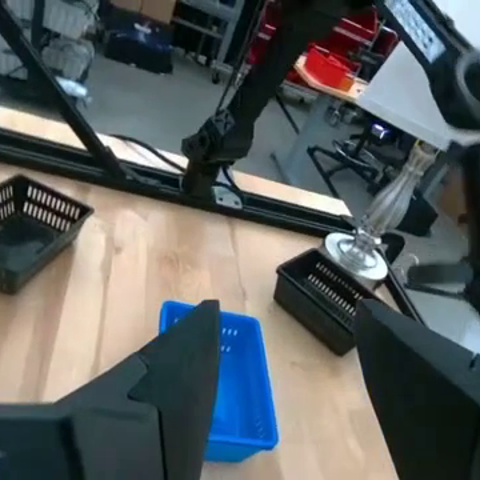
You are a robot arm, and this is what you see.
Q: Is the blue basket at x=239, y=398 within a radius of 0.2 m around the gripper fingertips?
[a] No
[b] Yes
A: a
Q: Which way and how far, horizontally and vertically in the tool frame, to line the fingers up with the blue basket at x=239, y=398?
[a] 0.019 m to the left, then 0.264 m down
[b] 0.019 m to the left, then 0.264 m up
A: a
